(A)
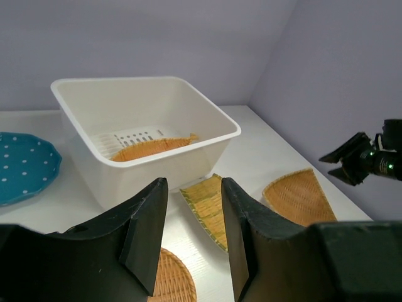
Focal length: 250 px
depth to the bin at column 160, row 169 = 45.8 centimetres
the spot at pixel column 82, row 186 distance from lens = 51.4 centimetres
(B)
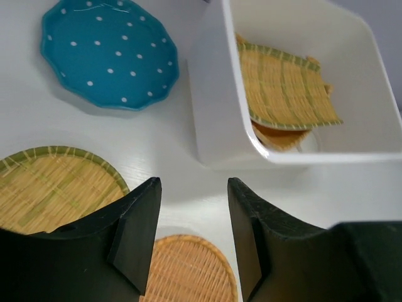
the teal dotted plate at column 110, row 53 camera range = 37.2 centimetres
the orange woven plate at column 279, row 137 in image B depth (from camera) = 38.6 centimetres
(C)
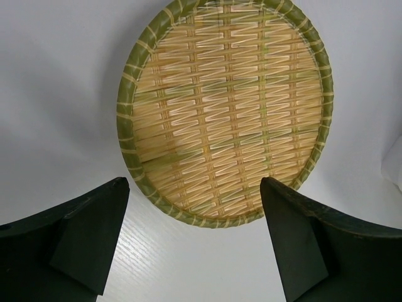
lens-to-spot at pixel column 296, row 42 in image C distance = 18.3 centimetres
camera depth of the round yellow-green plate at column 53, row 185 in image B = 28.9 centimetres
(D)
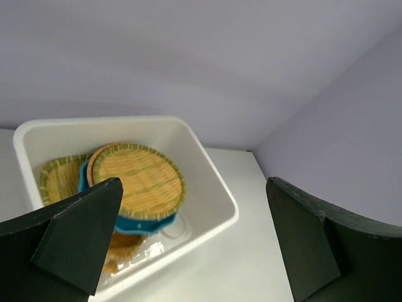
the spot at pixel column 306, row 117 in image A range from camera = 91.6 centimetres
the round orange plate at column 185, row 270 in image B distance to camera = 33.2 centimetres
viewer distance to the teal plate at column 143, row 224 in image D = 42.4 centimetres
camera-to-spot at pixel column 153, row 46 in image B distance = 41.1 centimetres
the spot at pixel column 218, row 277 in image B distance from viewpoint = 35.1 centimetres
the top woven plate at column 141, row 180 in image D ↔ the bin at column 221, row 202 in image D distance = 17.4 centimetres
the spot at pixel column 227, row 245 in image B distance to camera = 38.6 centimetres
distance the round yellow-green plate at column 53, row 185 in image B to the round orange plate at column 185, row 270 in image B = 20.0 centimetres
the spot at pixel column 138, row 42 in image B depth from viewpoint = 40.1 centimetres
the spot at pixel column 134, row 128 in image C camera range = 15.5 centimetres
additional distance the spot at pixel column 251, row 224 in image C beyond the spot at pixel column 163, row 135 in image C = 6.5 centimetres
